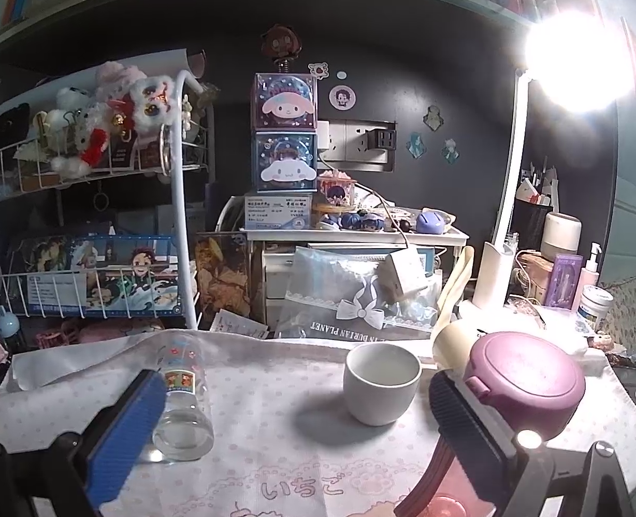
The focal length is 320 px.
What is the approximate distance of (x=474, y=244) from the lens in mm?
657

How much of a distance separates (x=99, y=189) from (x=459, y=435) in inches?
20.93

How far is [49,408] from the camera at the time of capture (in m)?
0.238

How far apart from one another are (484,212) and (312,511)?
0.655m

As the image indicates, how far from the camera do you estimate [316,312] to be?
41.6 centimetres

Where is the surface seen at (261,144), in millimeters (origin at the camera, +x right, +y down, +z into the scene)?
(-75, -157, 411)

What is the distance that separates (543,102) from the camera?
0.539 m

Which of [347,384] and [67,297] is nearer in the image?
[347,384]

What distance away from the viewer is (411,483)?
221mm

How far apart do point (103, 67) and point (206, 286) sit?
1.123 ft

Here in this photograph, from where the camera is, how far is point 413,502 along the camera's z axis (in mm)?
150

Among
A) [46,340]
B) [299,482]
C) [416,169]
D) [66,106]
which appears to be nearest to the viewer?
[299,482]

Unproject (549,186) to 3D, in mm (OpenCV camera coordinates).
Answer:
(533, -173, 576)

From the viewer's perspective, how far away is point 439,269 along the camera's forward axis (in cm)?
47.6

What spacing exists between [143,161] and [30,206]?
342 millimetres

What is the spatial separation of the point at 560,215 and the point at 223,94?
0.711 meters

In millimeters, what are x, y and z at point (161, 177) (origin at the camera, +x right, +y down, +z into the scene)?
(-254, -136, 465)

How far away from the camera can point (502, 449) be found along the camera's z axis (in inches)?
2.39

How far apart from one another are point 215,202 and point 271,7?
32.4cm

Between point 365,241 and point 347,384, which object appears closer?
point 347,384

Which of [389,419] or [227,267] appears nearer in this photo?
[389,419]

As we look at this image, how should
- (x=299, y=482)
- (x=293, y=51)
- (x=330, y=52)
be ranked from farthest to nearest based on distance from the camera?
1. (x=330, y=52)
2. (x=293, y=51)
3. (x=299, y=482)

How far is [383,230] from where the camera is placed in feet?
1.499
